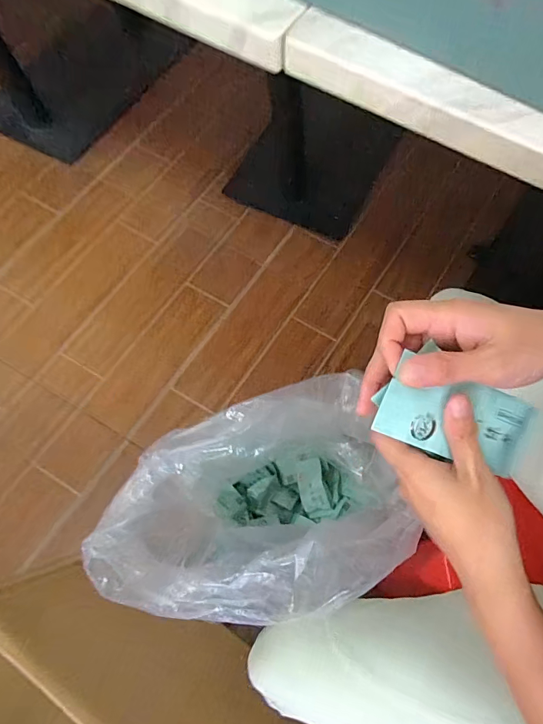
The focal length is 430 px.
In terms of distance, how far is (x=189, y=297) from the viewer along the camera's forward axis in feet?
4.136

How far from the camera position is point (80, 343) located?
1202 millimetres

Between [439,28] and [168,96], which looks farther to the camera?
[168,96]

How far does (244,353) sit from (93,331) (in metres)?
0.381

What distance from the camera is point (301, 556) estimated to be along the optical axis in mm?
431

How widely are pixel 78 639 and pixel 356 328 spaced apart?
2.960 ft

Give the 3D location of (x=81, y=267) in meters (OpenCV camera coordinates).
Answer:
(-0.498, -0.235, 1.352)

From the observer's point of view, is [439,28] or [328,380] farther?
[328,380]

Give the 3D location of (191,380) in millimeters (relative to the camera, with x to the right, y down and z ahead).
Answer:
(-182, 63, 1120)

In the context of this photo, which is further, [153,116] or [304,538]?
[153,116]

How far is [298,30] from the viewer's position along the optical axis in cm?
48.3

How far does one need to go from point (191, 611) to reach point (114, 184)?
4.523 feet

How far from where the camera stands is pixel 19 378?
3.946 feet

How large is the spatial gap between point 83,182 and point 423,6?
128.1 cm

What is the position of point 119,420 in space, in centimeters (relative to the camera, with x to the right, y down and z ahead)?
(-35.7, 16.2, 112.7)

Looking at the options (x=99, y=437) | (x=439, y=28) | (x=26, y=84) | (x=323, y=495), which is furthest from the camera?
(x=26, y=84)

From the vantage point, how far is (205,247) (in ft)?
4.313

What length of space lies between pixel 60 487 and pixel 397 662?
2.978 ft

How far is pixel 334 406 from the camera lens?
604 millimetres

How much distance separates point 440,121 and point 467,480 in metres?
0.353

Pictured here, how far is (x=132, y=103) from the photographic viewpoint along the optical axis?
155.9cm

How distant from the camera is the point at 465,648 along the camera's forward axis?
0.364 meters

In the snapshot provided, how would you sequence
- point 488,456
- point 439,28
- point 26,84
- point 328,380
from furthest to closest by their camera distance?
point 26,84 → point 328,380 → point 439,28 → point 488,456
